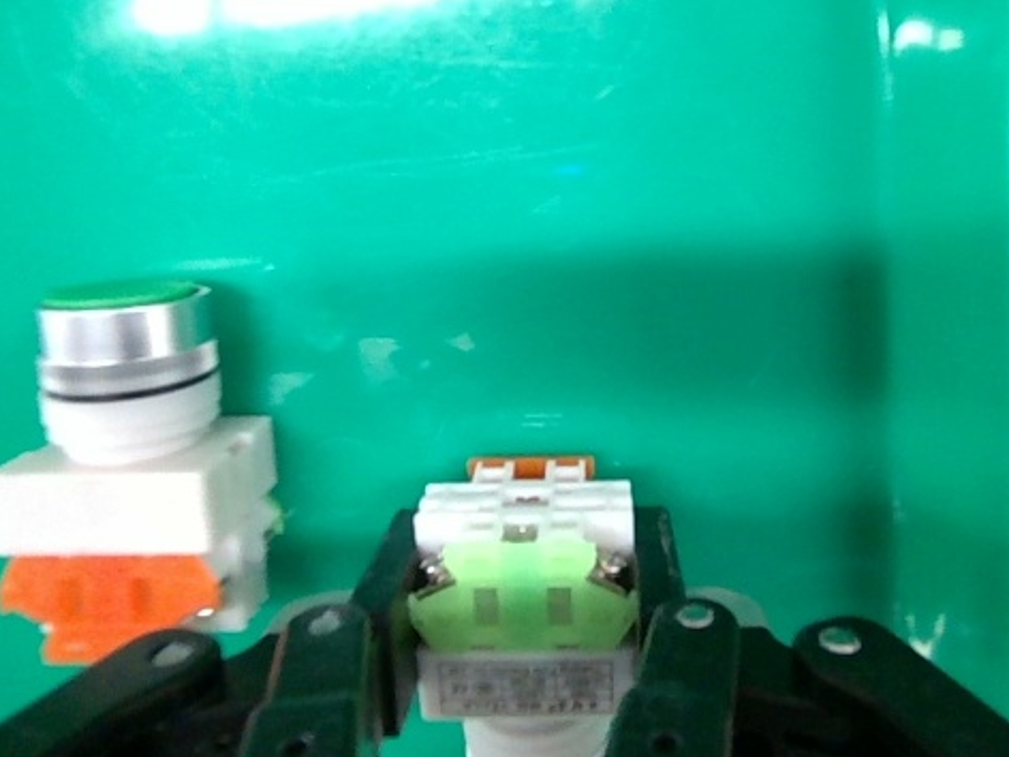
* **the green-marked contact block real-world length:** 3.6 centimeters
